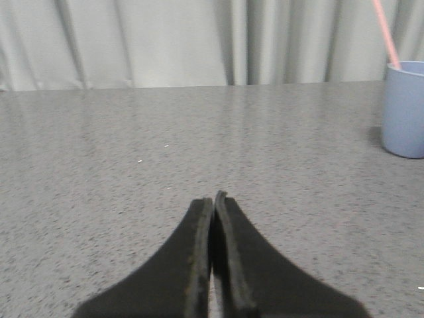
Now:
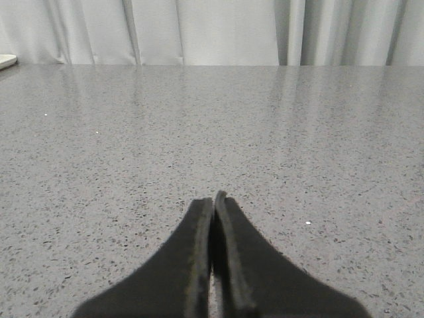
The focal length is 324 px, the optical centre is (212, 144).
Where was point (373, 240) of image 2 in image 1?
hidden
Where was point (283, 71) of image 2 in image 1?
[231, 92]
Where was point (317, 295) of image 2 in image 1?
on the gripper
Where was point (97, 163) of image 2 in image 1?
[47, 214]
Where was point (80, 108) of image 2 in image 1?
[24, 146]
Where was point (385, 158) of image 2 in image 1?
[323, 185]
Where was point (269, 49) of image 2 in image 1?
[216, 70]
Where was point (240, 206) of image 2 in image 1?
hidden
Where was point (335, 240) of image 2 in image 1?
hidden
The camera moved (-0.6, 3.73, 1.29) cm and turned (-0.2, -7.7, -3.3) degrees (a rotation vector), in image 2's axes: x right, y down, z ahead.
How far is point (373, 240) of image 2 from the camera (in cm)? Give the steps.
In image 1: hidden, so can't triangulate
Depth ~ 21.3 cm
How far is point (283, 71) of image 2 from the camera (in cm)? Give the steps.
In image 1: (231, 92)
Lens distortion: small
Without the rotation = (231, 92) rotated by (0.2, 7.7, 3.3) degrees = (278, 92)
Parallax in y = 92 - 71 = 21 px
Pixels from centre = 92 - 144 = -52 px
Depth = (focal length * move down - pixels from centre * move ahead) / parallax = (324 * 3.73 - (-52) * 1.29) / 21 = (1208.52 - (-67.08)) / 21 = 1275.6 / 21 = 60.7 cm
